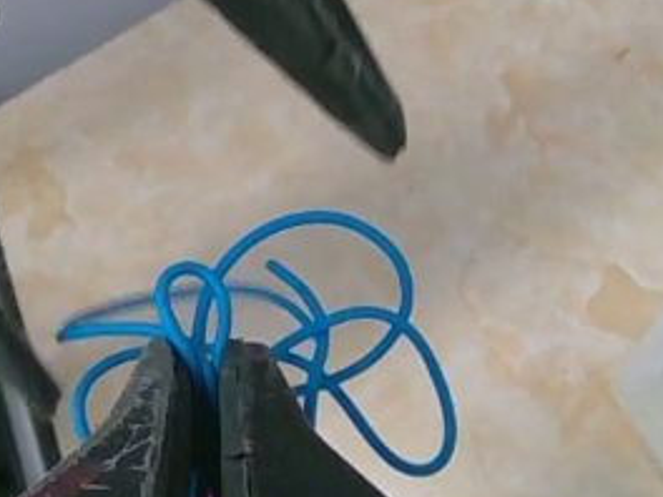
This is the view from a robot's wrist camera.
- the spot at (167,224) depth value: 0.55 m.
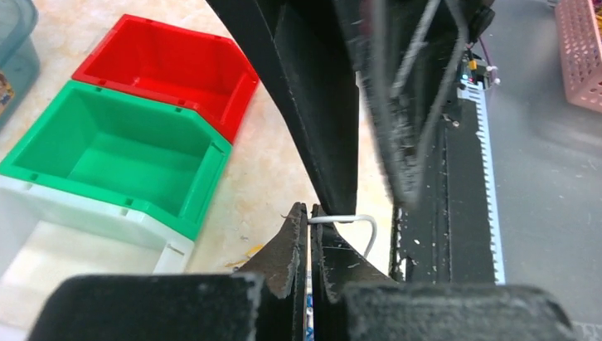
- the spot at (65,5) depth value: 0.55 m.
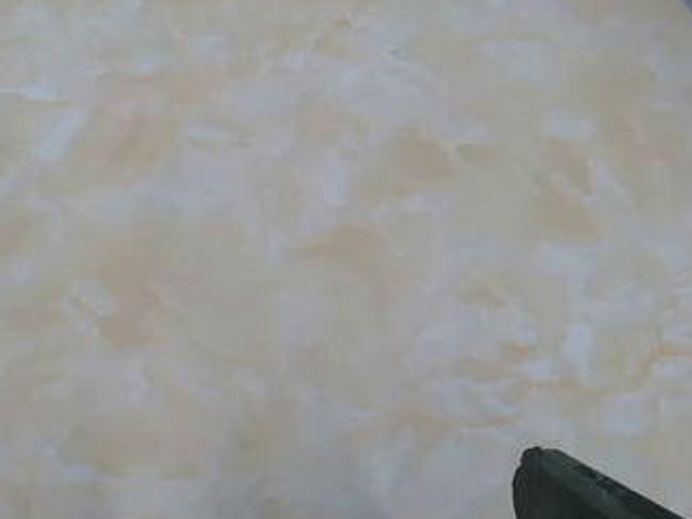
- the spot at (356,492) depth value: 0.21 m.
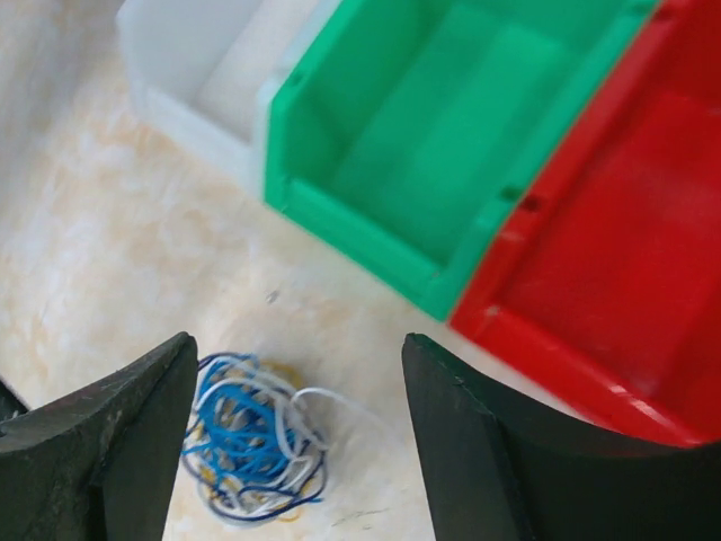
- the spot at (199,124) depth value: 0.28 m.
